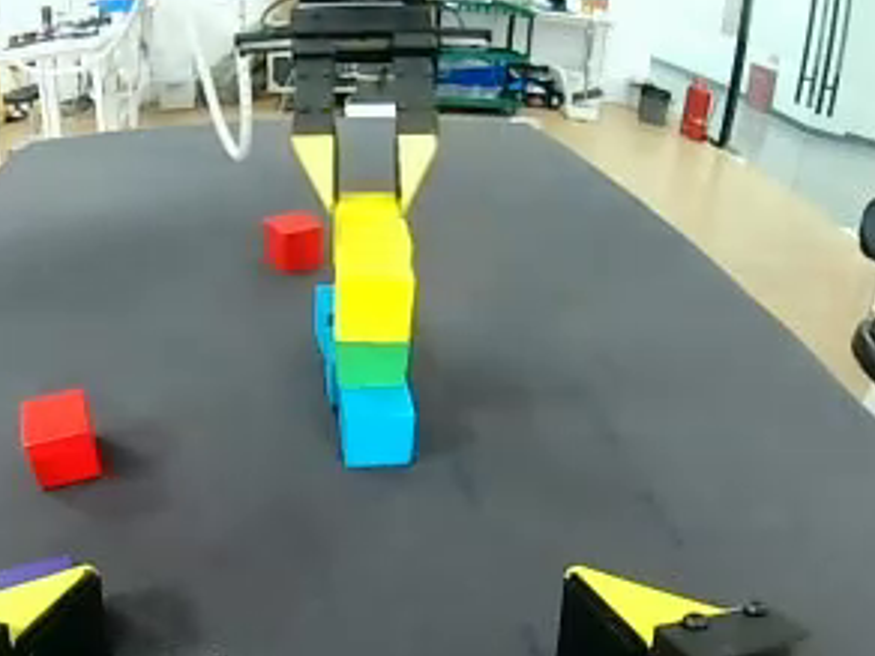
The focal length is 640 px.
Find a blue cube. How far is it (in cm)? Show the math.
Pixel: (373, 414)
Edges: (340, 426), (415, 426)
Size in pixels = 415 - 340 = 75 px
True size ~ 3.2 cm
Depth = focal length * true size / size in pixels = 640 * 3.2 / 75 = 27.3 cm
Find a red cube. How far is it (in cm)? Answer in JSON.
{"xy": [58, 438], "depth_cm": 24.6}
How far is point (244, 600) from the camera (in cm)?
22.2
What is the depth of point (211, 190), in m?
0.551
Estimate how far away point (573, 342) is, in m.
0.370
